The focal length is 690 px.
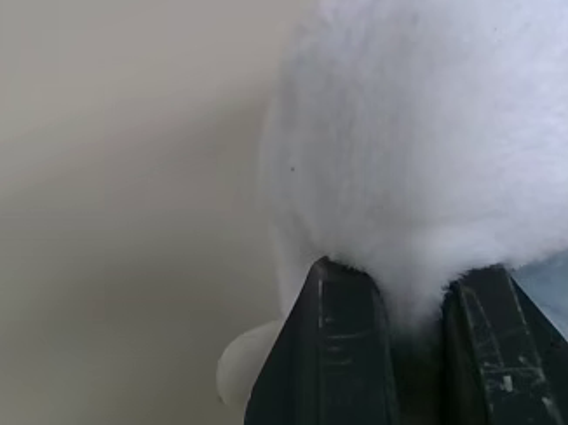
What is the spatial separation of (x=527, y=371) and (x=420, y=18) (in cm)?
4.2

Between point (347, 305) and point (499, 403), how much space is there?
1.9 cm

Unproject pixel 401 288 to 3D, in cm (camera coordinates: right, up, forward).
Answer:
(1.3, -0.9, 7.8)

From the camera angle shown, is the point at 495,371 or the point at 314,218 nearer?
the point at 495,371

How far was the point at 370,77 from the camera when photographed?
8.1 centimetres

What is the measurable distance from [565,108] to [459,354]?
0.032 meters

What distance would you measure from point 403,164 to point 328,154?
0.036 ft

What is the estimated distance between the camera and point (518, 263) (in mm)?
80

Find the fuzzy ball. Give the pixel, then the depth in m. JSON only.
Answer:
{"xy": [486, 131], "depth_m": 0.075}

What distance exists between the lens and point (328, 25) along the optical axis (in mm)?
86

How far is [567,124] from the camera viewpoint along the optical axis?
0.256 ft

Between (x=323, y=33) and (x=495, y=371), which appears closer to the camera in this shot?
(x=495, y=371)

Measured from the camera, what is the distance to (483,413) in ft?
0.204

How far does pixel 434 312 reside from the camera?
78 millimetres

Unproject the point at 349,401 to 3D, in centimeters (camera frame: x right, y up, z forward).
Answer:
(0.6, -1.7, 6.3)

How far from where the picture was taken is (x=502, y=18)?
79 mm

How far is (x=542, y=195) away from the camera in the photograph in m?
0.077
